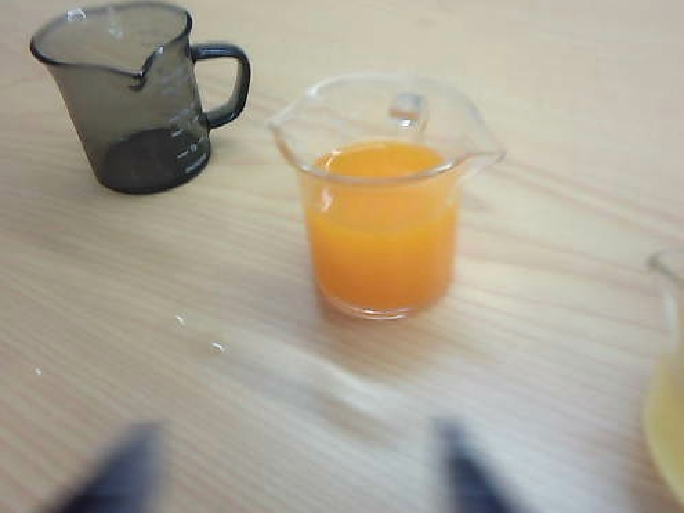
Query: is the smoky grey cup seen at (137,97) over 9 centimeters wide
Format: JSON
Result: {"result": false}
